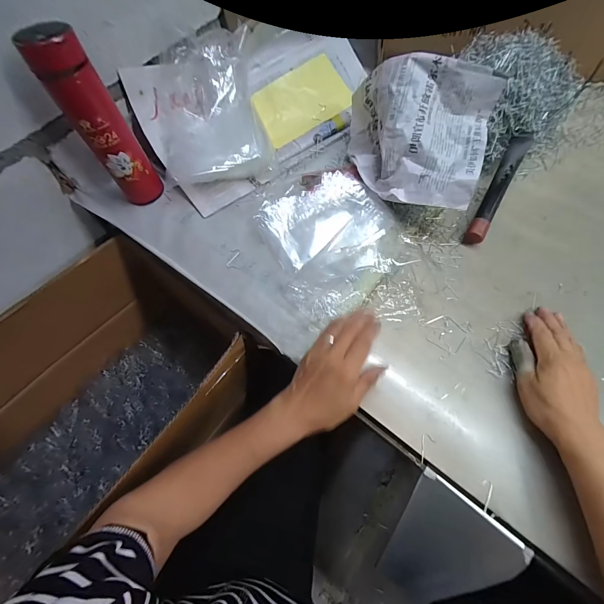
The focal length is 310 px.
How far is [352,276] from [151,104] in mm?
474

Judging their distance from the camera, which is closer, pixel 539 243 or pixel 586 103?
pixel 539 243

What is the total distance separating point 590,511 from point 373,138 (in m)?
0.550

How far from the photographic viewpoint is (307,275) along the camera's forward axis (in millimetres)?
447

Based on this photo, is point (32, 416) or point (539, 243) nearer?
point (539, 243)

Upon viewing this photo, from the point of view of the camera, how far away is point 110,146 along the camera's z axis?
0.456m

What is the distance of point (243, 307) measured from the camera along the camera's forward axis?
43.5 cm

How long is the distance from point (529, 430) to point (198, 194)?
575 millimetres

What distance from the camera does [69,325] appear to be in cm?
57.9

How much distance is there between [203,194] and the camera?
1.771 ft

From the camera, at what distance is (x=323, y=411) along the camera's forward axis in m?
0.332

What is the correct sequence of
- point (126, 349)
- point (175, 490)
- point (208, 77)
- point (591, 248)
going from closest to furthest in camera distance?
point (175, 490)
point (591, 248)
point (208, 77)
point (126, 349)

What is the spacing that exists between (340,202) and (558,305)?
334mm

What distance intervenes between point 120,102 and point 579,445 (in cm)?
78.4

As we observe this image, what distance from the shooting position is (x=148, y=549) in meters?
0.275

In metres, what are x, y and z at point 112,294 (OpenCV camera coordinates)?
(-0.383, -0.015, 0.622)

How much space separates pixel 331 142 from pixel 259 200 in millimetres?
196

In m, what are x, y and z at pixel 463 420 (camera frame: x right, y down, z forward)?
(0.185, 0.136, 0.351)

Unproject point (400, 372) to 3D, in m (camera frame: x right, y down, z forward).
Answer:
(0.122, 0.088, 0.382)

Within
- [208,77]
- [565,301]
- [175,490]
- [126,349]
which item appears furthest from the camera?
[126,349]

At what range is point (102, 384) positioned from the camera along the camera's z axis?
0.674 m

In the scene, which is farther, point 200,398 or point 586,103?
point 586,103

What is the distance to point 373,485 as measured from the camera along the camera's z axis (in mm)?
948
